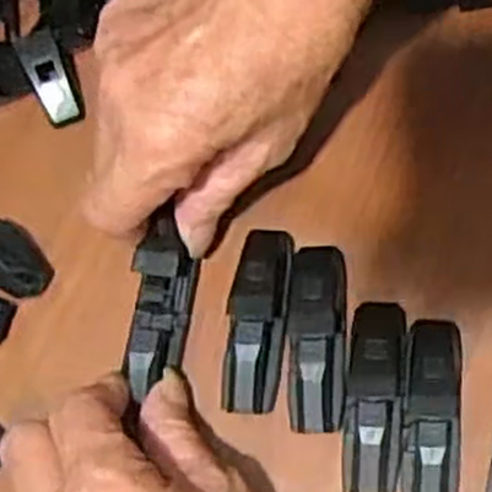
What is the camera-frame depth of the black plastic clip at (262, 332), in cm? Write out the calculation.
Edge pixels: (264, 230), (244, 414)
True size across the line of sight ≈ 7.2 cm
Size in pixels = sqrt((264 - 244)^2 + (414 - 230)^2) = 185 px
Focal length ≈ 930 px
Depth = focal length * true size / size in pixels = 930 * 7.2 / 185 = 36.2 cm
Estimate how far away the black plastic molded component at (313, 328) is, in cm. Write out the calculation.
Edge pixels: (319, 247), (313, 433)
True size across the line of sight ≈ 7.2 cm
Size in pixels = sqrt((319 - 313)^2 + (433 - 247)^2) = 186 px
Depth = focal length * true size / size in pixels = 930 * 7.2 / 186 = 36.0 cm
